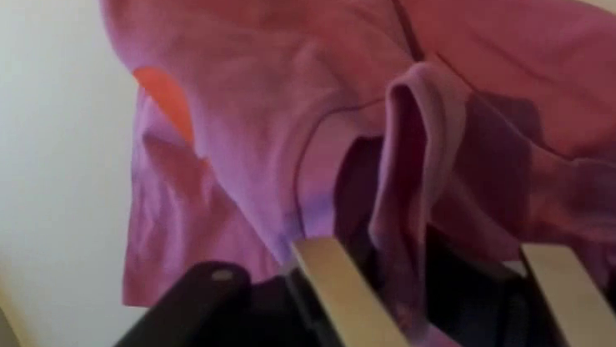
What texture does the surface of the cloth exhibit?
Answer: Soft, with folds and wrinkles
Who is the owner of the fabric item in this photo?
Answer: The photo does not show who owns the fabric item, so it is not possible to tell.
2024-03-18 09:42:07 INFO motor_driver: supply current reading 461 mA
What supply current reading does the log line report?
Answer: The log line reports a supply current reading of 461 mA.
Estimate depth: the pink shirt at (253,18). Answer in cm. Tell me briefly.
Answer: Depth: 19.6cm.
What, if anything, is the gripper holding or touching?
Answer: The gripper appears to be touching a raised fold of pink fabric.
